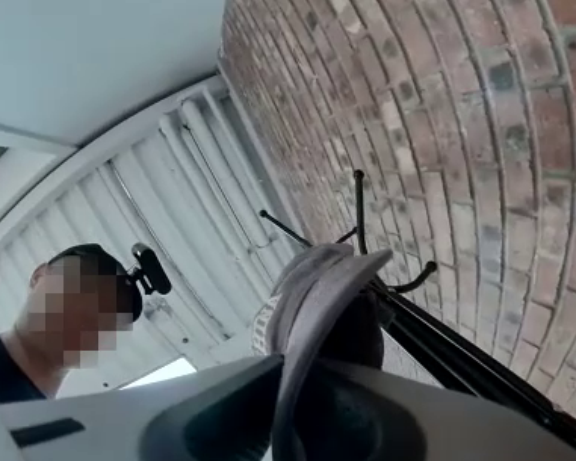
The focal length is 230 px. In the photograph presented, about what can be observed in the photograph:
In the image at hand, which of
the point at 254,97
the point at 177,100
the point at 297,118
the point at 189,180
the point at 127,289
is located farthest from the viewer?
the point at 189,180

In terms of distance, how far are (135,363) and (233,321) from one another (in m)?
1.06

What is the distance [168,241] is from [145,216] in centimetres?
26.2

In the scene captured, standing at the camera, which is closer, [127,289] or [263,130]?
[127,289]

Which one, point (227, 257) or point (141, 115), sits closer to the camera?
point (141, 115)

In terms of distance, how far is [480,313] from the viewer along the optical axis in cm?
46.0

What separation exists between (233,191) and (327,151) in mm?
772

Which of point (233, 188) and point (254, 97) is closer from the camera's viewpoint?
point (254, 97)

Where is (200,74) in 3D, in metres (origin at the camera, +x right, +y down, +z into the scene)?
(-0.603, -1.078, 1.369)

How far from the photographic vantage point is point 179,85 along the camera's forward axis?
4.453ft

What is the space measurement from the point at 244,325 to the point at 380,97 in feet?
6.83

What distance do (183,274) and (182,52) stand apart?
1.57m

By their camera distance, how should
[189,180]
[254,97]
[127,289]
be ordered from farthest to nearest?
[189,180]
[254,97]
[127,289]

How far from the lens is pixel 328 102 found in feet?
2.02

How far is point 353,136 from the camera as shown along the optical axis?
607 millimetres

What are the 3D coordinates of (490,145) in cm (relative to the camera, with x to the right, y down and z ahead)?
(32.3, -14.0, 28.5)

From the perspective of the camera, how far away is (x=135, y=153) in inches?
60.42

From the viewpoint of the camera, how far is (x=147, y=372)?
5.864 ft

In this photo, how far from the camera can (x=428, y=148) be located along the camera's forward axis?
0.41 meters

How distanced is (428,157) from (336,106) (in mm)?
307

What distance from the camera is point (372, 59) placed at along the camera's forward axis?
0.40 meters

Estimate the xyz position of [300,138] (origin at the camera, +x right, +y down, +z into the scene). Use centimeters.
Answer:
(4.9, -37.8, 90.6)

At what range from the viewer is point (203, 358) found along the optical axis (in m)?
1.94
